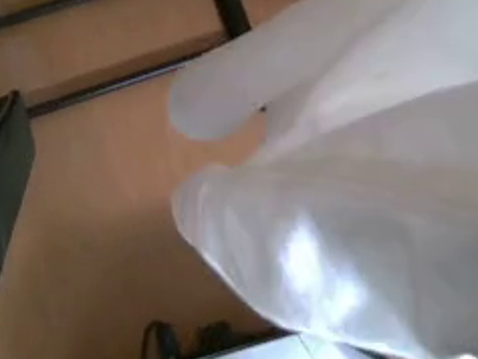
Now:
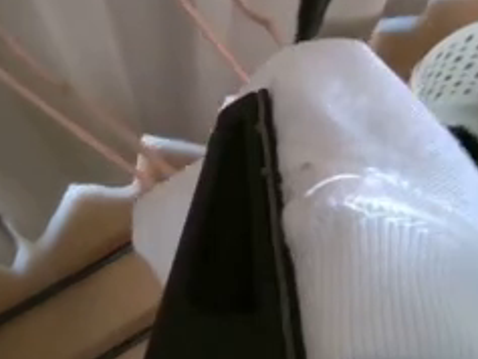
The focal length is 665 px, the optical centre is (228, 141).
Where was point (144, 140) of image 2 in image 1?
out of view
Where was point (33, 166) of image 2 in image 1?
out of view
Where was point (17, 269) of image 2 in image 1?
out of view
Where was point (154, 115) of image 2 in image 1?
out of view
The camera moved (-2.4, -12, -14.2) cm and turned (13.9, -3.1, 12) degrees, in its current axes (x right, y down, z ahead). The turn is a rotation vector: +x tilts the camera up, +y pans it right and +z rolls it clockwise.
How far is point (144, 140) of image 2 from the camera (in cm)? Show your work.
Match in image 1: out of view, so can't triangulate
Estimated depth ≈ 139.5 cm
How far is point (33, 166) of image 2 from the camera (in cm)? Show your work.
Match in image 1: out of view, so can't triangulate
Estimated depth ≈ 115.7 cm
